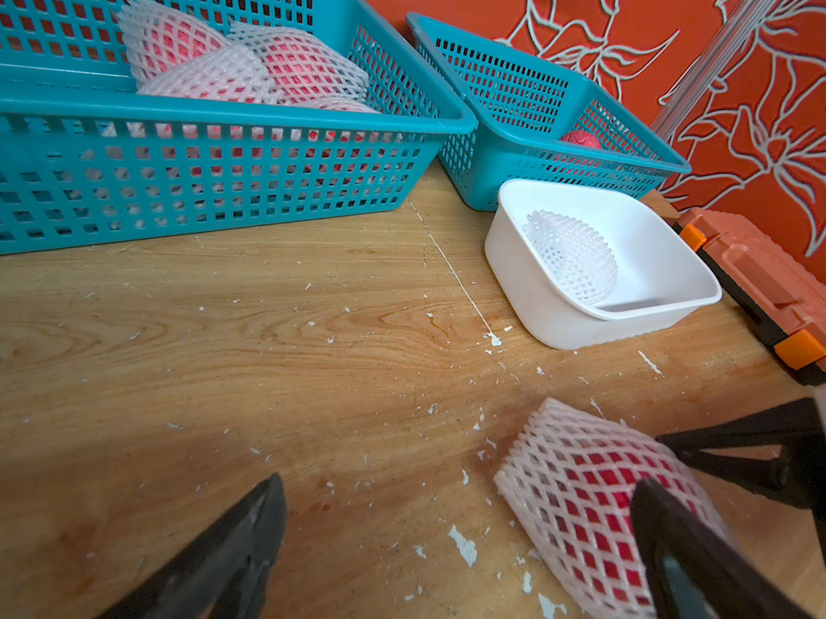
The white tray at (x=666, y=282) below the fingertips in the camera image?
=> no
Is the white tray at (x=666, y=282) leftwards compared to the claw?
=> no
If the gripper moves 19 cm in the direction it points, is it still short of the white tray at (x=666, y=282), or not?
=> yes
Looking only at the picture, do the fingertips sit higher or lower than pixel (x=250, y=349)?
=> lower
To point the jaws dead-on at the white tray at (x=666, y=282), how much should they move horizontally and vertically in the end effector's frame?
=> 24.6 cm right, 8.2 cm down
